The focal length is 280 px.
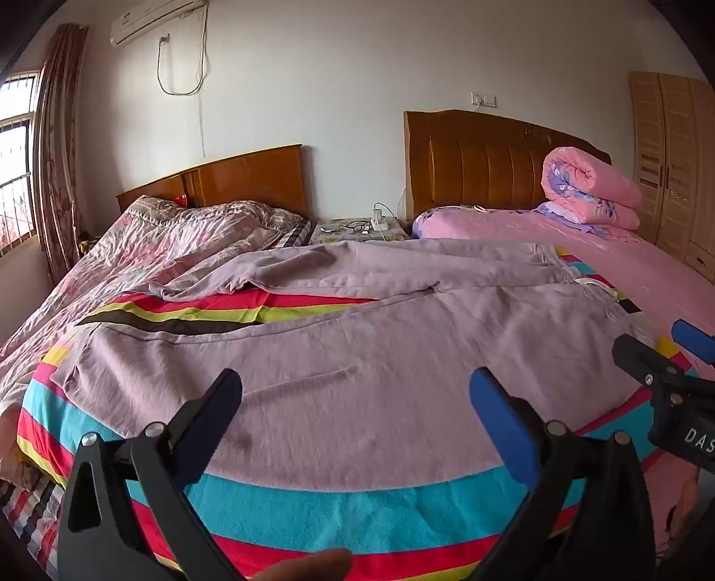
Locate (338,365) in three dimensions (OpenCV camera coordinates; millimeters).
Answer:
(-20, 77, 293)

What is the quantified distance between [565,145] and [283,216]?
6.487ft

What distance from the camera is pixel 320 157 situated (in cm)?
148.7

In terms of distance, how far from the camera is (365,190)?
5.228 feet

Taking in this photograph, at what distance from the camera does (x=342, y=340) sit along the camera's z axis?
328mm

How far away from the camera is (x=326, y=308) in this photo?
396 mm

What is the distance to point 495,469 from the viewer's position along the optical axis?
0.170 meters

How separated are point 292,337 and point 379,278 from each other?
15.6 centimetres

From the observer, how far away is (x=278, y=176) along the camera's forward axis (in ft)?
4.876

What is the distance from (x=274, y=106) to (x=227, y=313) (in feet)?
4.931

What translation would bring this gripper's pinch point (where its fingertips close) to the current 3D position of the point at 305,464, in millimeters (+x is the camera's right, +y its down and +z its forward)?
(-41, 104, 62)

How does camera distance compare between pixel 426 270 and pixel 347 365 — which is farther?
pixel 426 270

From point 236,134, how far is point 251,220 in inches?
24.92

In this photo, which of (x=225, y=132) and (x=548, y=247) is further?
(x=225, y=132)

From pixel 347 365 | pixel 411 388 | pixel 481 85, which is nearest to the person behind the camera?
pixel 411 388

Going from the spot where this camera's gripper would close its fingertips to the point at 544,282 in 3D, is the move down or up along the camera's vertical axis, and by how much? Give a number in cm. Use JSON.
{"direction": "up", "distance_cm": 5.5}

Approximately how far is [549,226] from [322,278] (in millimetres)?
1264

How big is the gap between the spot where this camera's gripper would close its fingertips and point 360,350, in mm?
182

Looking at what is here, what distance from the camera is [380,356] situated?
0.299 meters

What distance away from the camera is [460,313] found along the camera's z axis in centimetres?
35.4

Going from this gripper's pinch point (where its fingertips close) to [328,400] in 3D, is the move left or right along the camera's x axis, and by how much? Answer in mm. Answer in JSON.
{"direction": "left", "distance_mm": 27}

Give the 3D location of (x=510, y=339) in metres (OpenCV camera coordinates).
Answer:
(0.188, 0.055, 0.296)

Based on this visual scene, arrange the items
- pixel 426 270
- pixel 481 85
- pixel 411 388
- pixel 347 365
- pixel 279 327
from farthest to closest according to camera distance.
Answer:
pixel 481 85, pixel 426 270, pixel 279 327, pixel 347 365, pixel 411 388

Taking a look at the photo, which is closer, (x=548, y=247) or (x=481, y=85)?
(x=548, y=247)

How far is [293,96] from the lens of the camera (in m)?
1.293

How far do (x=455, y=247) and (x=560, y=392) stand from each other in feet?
1.263

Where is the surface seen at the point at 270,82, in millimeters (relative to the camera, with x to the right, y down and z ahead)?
(-520, -1271, 1232)
